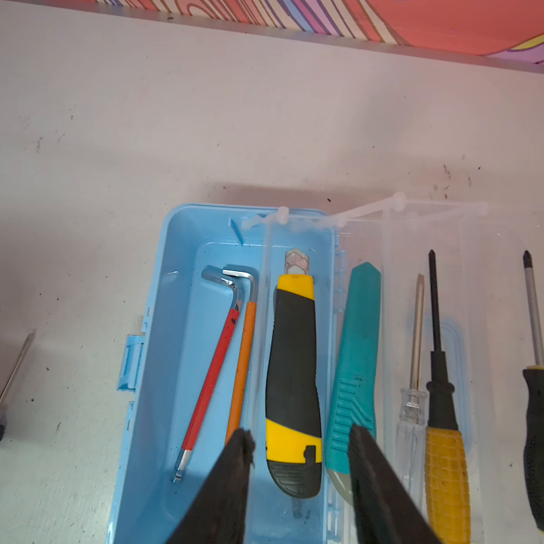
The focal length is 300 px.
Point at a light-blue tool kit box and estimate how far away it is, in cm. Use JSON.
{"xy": [183, 329], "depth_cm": 31.3}
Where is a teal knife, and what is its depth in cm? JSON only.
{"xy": [354, 358], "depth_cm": 22.2}
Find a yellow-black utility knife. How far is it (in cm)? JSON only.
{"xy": [293, 376], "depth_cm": 21.6}
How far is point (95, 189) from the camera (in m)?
0.364
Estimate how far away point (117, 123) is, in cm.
38.7
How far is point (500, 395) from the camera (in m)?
0.296
